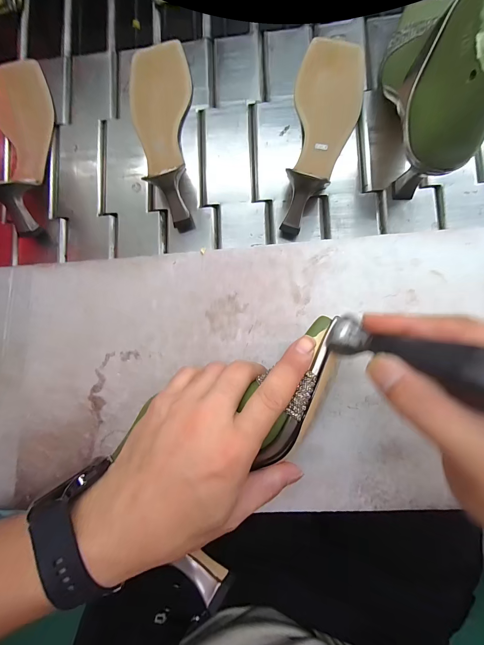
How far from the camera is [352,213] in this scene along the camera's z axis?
321mm

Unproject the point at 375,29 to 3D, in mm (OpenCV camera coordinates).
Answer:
(163, -358, 338)

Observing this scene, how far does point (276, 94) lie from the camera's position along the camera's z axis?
0.341 m

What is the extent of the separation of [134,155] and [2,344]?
0.880 feet

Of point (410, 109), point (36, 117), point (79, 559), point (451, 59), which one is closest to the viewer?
point (79, 559)

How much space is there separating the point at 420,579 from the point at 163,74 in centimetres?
74.0

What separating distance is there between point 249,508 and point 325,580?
1.190ft

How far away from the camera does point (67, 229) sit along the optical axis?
35.3 centimetres

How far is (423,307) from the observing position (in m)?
0.255

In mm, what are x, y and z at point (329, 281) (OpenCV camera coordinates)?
(84, -39, 264)

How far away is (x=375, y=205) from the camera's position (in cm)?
32.2

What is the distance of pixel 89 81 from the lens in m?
0.366

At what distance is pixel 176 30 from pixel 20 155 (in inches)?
20.80

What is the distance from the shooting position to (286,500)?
0.258 meters

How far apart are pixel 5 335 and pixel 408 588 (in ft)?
1.929

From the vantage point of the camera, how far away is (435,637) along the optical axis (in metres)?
0.345

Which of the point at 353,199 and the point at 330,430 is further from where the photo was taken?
the point at 353,199

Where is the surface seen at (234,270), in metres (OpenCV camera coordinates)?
(-0.007, -0.051, 0.274)

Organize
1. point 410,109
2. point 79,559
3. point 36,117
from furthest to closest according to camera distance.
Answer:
point 36,117 → point 410,109 → point 79,559

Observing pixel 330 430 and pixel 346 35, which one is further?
pixel 346 35

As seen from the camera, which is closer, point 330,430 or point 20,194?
point 330,430

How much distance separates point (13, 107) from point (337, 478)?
58.8 cm

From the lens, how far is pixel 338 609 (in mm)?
393
